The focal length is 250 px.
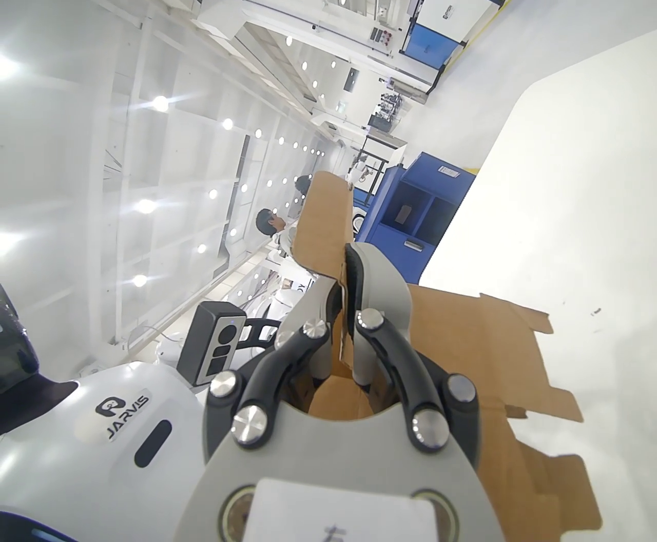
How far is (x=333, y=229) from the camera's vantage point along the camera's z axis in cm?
13.1

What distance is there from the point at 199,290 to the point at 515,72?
6389 mm

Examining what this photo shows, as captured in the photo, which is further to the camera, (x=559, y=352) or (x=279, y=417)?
(x=559, y=352)

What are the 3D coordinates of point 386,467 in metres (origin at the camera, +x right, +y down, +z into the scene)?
(0.009, 0.046, 0.051)

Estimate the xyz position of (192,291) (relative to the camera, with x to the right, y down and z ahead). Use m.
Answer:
(-3.370, 0.779, 5.307)

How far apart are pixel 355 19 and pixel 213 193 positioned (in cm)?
419.9

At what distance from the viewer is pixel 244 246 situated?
21.771 ft

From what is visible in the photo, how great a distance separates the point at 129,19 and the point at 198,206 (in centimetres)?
291.0

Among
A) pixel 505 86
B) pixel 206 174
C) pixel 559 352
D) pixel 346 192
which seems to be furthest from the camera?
pixel 206 174

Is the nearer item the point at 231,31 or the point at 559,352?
the point at 559,352

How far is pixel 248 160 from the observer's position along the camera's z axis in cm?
588.6

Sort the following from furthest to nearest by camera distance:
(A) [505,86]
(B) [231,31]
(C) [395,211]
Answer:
(B) [231,31] → (A) [505,86] → (C) [395,211]

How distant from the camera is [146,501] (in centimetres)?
25.2

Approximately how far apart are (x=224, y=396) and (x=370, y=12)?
682.7 centimetres

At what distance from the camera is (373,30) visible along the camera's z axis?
170.30 inches

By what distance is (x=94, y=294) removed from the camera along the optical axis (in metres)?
3.319

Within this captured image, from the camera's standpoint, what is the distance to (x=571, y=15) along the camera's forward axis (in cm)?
169.8

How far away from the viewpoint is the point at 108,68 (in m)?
2.664

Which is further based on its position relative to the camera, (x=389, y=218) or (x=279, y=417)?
(x=389, y=218)

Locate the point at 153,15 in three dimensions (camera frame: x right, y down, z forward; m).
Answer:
(-2.595, -3.233, 2.893)

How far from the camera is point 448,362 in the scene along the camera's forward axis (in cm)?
13.5

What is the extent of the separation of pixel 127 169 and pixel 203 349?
14.875ft

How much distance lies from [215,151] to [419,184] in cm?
493.5
